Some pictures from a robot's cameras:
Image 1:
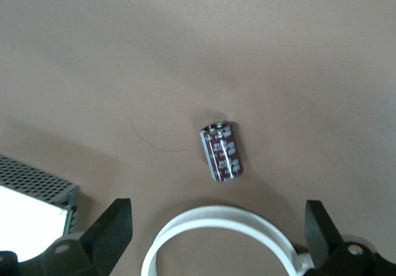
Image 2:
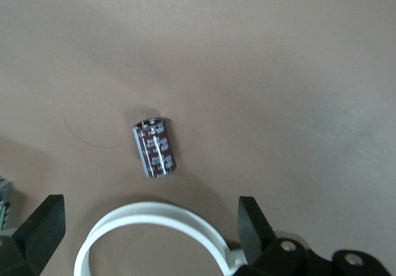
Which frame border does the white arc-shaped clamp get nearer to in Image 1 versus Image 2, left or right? right
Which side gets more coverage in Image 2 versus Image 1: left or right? right
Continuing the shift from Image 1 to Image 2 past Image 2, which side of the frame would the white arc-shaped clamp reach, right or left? left
